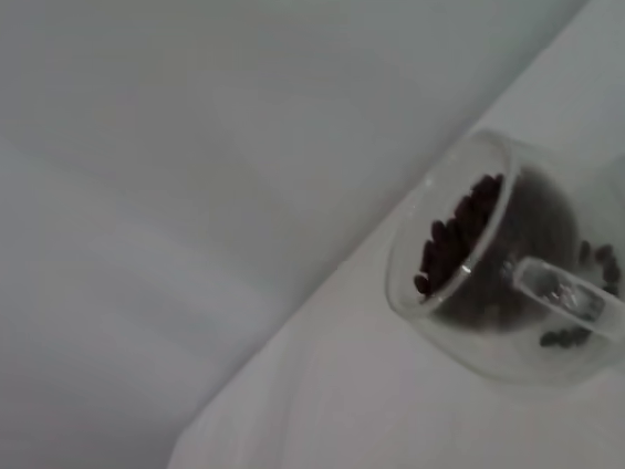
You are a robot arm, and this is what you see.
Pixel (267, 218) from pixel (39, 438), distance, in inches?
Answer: roughly 23.4 inches
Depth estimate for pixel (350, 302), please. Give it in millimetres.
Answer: roughly 566 millimetres
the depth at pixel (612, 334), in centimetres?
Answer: roughly 21.4 centimetres
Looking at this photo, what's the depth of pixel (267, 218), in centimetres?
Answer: roughly 63.5 centimetres
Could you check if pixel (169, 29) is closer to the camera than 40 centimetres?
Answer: no
